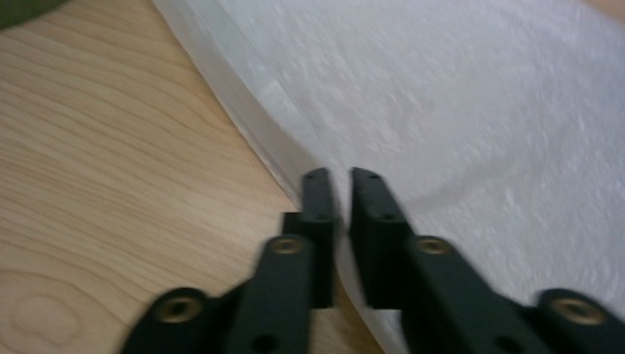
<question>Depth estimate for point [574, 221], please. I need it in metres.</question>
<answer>0.107 m.</answer>
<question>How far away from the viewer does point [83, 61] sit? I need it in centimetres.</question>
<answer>Somewhere near 16.8 cm.</answer>
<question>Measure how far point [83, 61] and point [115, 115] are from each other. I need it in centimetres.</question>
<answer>Somewhere around 4.8 cm.</answer>
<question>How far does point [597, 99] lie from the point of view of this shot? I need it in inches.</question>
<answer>Its depth is about 6.1 in.</answer>
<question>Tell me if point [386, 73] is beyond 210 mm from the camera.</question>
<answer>no</answer>
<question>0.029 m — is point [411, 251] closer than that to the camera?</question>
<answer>no</answer>
